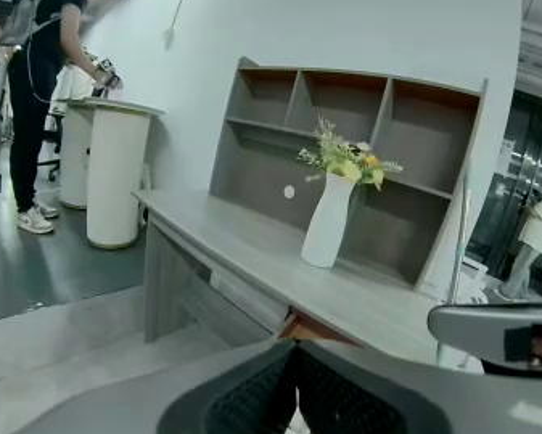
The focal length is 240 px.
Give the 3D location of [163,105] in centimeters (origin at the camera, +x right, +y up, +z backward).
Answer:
(-70.9, 73.0, -145.3)

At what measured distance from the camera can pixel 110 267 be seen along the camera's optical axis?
1028 millimetres

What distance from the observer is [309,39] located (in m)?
0.839

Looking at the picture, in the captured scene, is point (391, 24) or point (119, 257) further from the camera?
point (119, 257)

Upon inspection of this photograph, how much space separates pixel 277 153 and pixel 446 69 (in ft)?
2.174

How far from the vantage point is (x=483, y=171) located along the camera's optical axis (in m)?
0.543

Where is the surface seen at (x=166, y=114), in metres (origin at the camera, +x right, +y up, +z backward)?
(-0.668, 0.648, -1.428)

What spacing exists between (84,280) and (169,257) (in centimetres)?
40.3

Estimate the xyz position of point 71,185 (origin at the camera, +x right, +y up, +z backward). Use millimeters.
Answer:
(-1392, 221, -1443)

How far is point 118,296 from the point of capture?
35.45 inches

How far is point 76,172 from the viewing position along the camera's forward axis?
4.675 feet

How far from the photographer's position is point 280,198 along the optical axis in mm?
954

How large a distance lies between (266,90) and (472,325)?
1.038 meters

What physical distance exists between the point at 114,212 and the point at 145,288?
19.08 inches

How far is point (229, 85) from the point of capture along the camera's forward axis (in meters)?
1.107

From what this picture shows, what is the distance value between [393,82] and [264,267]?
1.989ft

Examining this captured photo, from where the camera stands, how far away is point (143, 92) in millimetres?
1603

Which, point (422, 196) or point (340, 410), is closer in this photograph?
point (340, 410)

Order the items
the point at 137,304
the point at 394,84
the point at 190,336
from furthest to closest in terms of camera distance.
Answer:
the point at 190,336 > the point at 137,304 > the point at 394,84

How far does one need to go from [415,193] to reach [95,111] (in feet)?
4.575

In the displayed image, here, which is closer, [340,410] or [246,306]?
[340,410]

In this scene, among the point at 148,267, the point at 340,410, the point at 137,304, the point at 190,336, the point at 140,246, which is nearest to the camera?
the point at 340,410

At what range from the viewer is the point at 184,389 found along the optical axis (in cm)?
6.4
